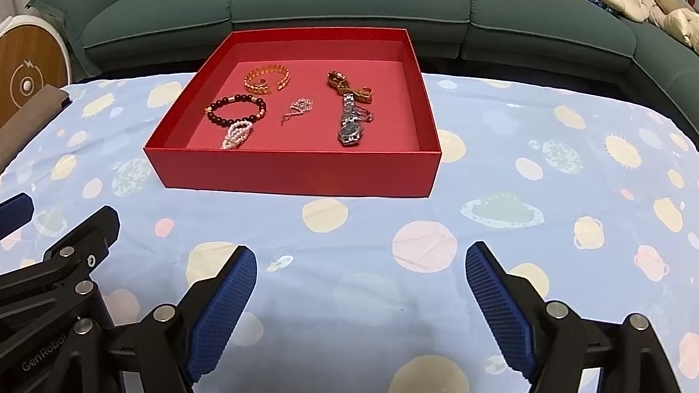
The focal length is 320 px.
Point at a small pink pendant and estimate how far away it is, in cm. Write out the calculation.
Position in the image: (298, 107)
Edge pixels: (284, 114), (312, 101)
Apparent size = sqrt((312 - 284)^2 + (114 - 101)^2) = 31 px
True size: about 3.4 cm
Depth = focal length * true size / apparent size = 320 * 3.4 / 31 = 35.1 cm
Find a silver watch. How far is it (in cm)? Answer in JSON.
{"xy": [349, 128], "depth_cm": 30.3}
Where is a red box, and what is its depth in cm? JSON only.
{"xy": [291, 170], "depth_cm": 23.3}
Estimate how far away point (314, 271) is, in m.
0.206
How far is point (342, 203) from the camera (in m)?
0.249
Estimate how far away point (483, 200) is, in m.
0.251
